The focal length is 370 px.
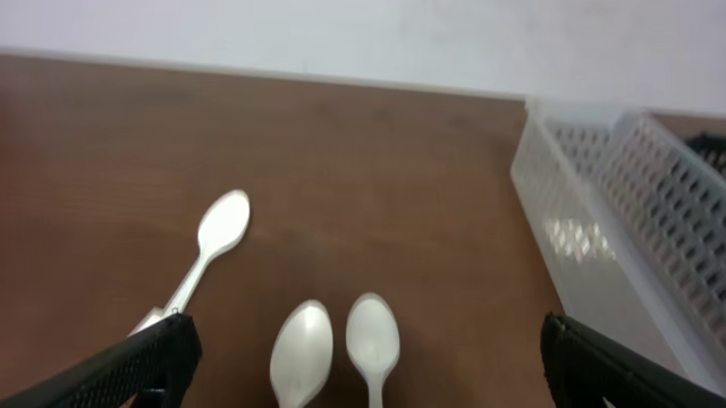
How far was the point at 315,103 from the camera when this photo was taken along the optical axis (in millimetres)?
522

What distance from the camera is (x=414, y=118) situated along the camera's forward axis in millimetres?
519

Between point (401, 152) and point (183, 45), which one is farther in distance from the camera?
point (183, 45)

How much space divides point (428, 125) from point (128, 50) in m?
0.466

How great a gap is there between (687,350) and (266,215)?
35.6cm

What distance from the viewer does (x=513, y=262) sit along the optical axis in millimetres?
328

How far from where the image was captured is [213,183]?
0.369 m

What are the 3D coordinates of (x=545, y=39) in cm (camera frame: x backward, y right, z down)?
(-55.4, 27.2, -25.1)

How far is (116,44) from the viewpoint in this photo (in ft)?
1.800

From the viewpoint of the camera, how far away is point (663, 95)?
62.7cm

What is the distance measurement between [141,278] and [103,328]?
43 mm

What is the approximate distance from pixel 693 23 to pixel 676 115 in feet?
0.502

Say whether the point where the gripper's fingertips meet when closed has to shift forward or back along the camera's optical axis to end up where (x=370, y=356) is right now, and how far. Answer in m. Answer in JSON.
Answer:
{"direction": "forward", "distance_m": 0.150}

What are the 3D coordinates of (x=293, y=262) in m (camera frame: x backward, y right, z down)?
(-0.304, -0.059, 0.048)

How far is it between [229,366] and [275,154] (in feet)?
0.802

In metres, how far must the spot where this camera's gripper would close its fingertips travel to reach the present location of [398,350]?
0.172

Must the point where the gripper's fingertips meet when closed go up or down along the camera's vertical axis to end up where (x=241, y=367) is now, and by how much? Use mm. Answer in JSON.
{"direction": "down", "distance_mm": 71}

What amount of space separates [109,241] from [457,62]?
0.515 meters

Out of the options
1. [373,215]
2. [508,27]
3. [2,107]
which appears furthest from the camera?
[508,27]

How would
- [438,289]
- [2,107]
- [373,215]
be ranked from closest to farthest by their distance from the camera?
1. [438,289]
2. [373,215]
3. [2,107]

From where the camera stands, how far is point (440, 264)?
318 mm

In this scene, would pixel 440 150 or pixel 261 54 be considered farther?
pixel 261 54

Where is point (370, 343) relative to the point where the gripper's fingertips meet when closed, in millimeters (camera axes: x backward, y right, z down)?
(-156, 4, 61)

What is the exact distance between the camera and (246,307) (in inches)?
10.54

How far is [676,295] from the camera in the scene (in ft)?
0.972

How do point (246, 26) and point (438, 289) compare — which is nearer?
point (438, 289)

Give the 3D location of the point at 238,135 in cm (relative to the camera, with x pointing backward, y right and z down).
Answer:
(-43.9, -15.1, -8.3)
